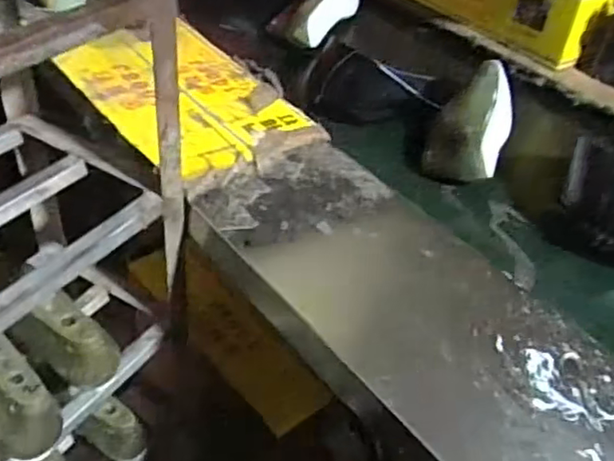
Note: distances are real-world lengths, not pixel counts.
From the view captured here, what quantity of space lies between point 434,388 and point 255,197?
0.29 m

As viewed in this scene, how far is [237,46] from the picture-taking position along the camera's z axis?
116.8 cm

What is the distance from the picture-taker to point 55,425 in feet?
2.02

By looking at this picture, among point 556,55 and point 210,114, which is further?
point 556,55

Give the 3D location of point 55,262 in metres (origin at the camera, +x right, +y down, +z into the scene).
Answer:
(-0.224, 0.028, 0.553)

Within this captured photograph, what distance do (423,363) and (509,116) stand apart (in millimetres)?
449

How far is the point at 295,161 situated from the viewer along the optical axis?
2.476ft

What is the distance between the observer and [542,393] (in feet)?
1.75

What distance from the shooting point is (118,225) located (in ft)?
1.96

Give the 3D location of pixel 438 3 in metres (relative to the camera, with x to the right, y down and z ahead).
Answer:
(0.245, -0.424, 1.161)

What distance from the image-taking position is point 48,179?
0.65 m

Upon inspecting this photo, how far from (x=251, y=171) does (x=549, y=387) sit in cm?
39.2

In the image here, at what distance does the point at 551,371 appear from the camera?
0.55 m

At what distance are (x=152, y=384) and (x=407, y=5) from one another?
85.3 centimetres

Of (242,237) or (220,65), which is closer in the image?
(242,237)

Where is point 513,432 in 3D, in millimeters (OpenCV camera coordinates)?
(167, 163, 500)

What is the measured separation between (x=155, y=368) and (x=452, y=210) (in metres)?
0.57

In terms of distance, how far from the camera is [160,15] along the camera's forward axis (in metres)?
0.52

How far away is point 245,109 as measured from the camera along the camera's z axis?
2.688 ft

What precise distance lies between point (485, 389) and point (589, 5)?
0.70 meters

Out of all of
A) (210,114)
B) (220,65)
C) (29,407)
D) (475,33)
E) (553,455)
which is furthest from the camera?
(475,33)

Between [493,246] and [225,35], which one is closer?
[493,246]

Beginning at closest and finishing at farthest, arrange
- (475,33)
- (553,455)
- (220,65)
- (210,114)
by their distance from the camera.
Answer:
(553,455), (210,114), (220,65), (475,33)
